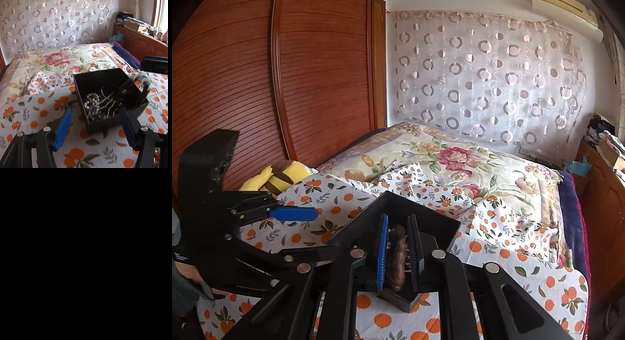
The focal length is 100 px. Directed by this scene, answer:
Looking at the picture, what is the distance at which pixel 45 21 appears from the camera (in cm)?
144.9

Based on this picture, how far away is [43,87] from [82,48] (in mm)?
769

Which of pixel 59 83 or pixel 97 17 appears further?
pixel 97 17

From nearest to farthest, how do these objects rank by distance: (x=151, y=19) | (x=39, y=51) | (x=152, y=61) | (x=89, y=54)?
(x=152, y=61), (x=89, y=54), (x=39, y=51), (x=151, y=19)

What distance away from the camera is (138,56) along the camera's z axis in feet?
4.766

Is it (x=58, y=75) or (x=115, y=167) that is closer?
(x=115, y=167)

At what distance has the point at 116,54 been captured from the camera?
1.071 metres

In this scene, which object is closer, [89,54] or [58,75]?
[58,75]

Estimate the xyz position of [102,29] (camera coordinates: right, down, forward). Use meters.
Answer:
(0.356, -1.153, 1.830)

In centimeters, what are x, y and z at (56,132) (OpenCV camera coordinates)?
(-2.4, 4.1, 7.3)

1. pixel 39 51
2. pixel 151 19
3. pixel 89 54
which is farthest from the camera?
pixel 151 19

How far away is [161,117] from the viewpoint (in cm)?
18.3

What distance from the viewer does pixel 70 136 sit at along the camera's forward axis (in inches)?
6.83

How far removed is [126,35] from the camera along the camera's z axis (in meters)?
1.579

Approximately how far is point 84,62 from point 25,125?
0.798 m

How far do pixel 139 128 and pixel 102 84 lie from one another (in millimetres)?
191

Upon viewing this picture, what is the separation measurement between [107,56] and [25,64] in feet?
2.909

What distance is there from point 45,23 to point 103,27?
3.929 ft

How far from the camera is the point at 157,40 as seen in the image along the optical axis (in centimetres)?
105.2

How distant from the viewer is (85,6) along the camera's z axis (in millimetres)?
1442

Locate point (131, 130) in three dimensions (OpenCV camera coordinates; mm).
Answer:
(40, 40, 70)

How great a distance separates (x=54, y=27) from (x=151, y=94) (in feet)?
6.237

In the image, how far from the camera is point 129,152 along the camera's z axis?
13.8cm
